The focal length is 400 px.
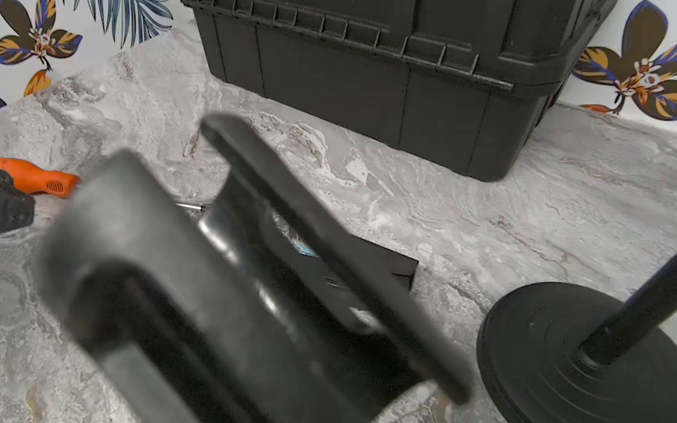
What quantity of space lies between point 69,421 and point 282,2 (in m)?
0.384

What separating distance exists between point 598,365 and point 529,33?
20.6 centimetres

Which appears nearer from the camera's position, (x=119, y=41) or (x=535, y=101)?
(x=535, y=101)

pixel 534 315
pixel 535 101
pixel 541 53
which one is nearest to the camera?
pixel 534 315

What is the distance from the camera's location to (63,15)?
59.6 cm

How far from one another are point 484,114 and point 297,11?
198mm

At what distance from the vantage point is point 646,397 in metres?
0.247

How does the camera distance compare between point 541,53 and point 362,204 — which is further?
point 362,204

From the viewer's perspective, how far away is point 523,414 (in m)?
0.239

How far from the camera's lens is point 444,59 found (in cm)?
34.0

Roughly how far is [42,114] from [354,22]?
42.7 cm

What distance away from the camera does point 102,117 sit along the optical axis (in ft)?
1.598

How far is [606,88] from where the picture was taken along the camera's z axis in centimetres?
50.0

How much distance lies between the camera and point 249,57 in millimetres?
483

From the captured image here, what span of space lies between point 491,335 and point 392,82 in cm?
22.1

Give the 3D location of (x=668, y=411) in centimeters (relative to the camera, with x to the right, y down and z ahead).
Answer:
(17.9, 10.4, 24.5)

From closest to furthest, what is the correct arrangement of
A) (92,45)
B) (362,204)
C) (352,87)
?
(362,204) < (352,87) < (92,45)

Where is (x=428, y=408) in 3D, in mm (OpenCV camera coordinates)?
(54, 114, 253)

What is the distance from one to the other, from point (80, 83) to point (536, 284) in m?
0.618

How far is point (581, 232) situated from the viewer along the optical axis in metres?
0.362

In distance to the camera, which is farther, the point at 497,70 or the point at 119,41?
the point at 119,41

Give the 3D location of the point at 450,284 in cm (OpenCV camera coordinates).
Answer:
(8.3, 5.3, 32.1)

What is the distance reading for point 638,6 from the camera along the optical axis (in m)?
0.444
